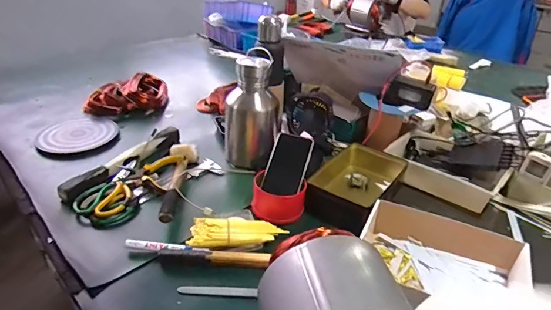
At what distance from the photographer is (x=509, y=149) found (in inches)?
32.79

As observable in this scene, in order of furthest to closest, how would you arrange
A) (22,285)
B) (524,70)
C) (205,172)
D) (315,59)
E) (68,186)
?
(524,70), (22,285), (315,59), (205,172), (68,186)

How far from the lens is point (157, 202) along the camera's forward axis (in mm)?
782

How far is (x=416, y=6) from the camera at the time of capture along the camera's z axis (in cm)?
204.4

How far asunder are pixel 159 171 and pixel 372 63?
1.875 ft

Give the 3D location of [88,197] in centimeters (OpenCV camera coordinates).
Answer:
(-37.9, 8.6, 78.0)

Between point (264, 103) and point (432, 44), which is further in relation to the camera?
point (432, 44)

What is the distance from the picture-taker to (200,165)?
36.06 inches

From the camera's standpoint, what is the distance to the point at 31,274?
4.992ft

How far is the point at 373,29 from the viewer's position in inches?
76.31

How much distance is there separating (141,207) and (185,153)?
0.164 meters

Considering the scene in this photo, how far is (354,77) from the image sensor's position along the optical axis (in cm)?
100.2

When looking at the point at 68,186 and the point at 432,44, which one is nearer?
the point at 68,186

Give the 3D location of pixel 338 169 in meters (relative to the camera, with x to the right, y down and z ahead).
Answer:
(0.148, 0.034, 0.904)

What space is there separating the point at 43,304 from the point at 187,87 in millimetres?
982

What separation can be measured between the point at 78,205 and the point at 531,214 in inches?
36.09

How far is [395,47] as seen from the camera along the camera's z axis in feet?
5.548

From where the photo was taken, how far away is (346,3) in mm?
2057

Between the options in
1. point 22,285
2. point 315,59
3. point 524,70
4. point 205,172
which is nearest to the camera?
point 205,172

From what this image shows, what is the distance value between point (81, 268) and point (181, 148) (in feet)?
1.142

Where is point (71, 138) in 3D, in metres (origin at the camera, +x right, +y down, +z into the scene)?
(-0.555, -0.044, 1.049)

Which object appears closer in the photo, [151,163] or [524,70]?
[151,163]

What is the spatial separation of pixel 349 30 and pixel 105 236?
1646 millimetres
